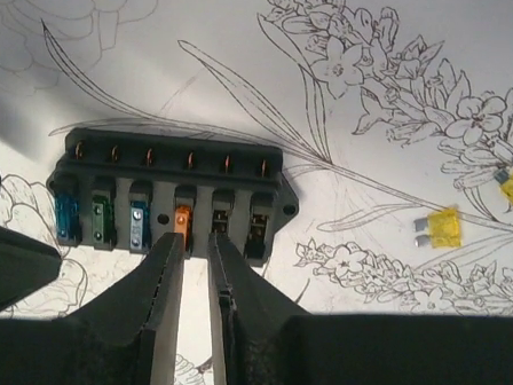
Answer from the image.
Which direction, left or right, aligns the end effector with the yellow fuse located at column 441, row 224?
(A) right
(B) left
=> (A)
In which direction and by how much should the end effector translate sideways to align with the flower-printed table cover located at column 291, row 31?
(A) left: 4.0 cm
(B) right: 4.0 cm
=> (B)
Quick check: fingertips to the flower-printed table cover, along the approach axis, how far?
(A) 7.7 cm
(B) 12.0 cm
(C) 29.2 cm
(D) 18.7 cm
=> (A)
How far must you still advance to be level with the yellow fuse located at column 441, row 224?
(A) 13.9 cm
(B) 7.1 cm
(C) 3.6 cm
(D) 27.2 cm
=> (C)
